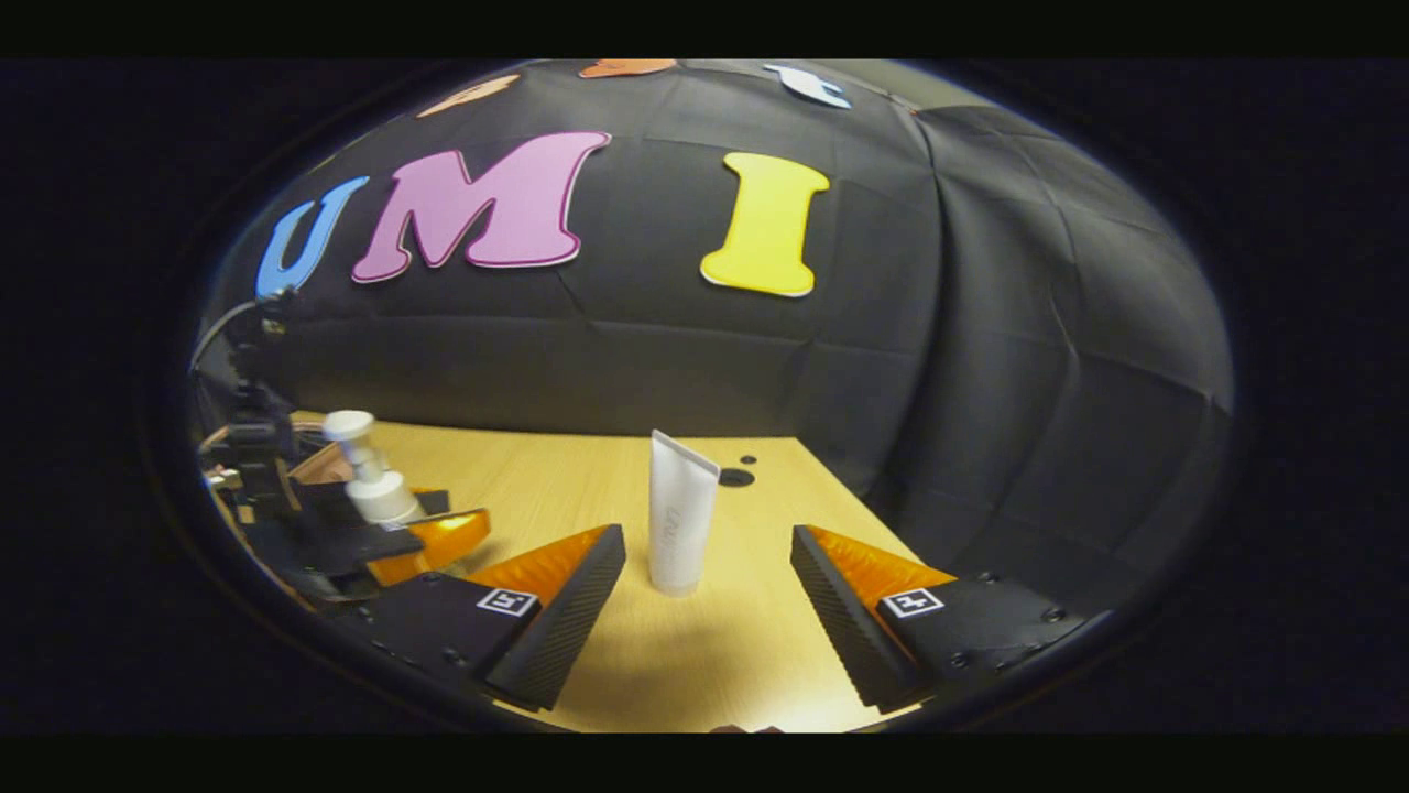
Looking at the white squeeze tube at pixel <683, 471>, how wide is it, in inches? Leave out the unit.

1.5

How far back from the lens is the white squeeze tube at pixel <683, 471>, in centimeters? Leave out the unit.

19.2

